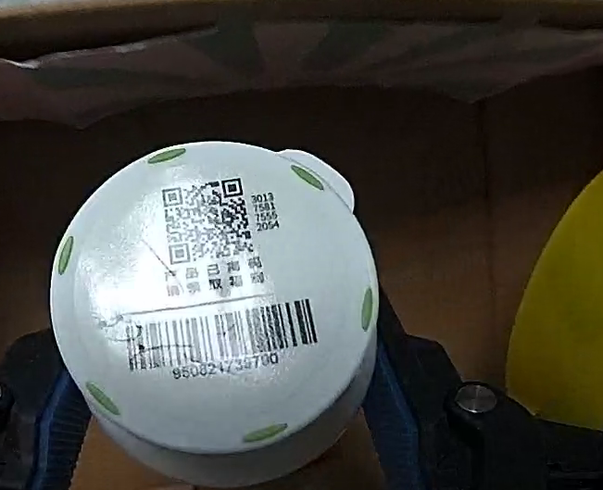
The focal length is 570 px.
The distance between the lens and the white pill bottle at pixel (218,310) is three inches.
Looking through the camera, the spot at (94,119) is about seven inches away.
From the lens, the spot at (122,95) is about six inches away.
Relative to the camera, the spot at (56,169) sits at a depth of seven inches.
The spot at (485,431) is at a depth of three inches.
The depth of the spot at (441,12) is five inches.
